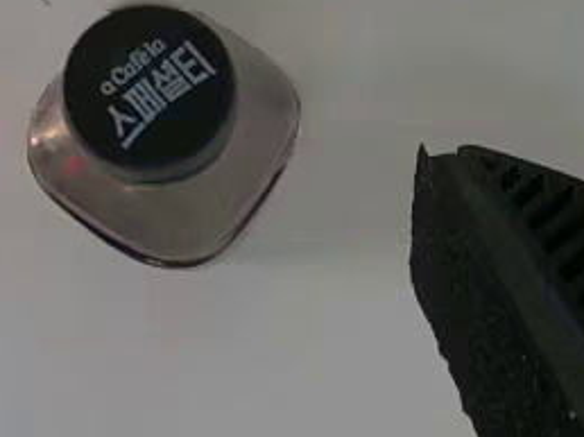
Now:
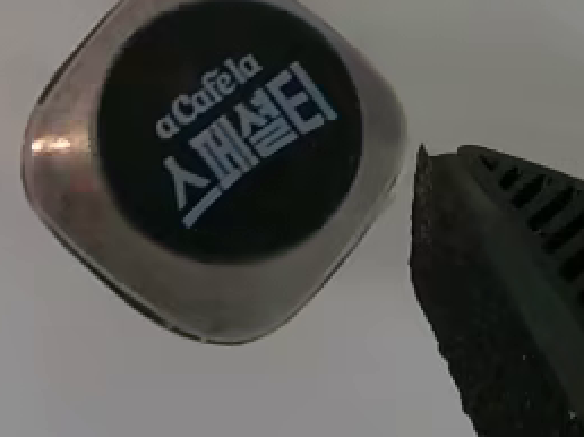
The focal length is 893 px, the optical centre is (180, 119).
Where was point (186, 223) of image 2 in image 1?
[124, 146]
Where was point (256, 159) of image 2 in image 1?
[166, 103]
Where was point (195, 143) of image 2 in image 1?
[127, 96]
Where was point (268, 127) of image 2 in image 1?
[172, 82]
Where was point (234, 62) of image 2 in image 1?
[148, 44]
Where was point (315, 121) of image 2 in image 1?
[202, 76]
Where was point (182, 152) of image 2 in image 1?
[118, 102]
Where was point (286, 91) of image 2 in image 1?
[182, 59]
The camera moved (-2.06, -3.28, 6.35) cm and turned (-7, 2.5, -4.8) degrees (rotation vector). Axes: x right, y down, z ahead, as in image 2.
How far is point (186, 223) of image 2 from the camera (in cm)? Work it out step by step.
In image 1: (124, 146)
Lens distortion: small
Corrected for the turn = (124, 146) rotated by (7, -2.5, 4.8) degrees = (87, 30)
Parallax in y = 30 - 223 = -193 px
Pixels from centre = 30 - 119 = -89 px
Depth = (focal length * move down - pixels from centre * move ahead) / parallax = (893 * (-3.28) - (-89) * 6.35) / (-193) = (-2929.04 - (-565.15)) / (-193) = -2363.89 / (-193) = 12.2 cm
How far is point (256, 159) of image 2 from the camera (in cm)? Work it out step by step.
In image 1: (166, 103)
Lens distortion: small
Corrected for the turn = (166, 103) rotated by (7, -2.5, 4.8) degrees = (133, -10)
Parallax in y = -10 - 159 = -169 px
Pixels from centre = -10 - 119 = -129 px
Depth = (focal length * move down - pixels from centre * move ahead) / parallax = (893 * (-3.28) - (-129) * 6.35) / (-169) = (-2929.04 - (-819.15)) / (-169) = -2109.89 / (-169) = 12.5 cm
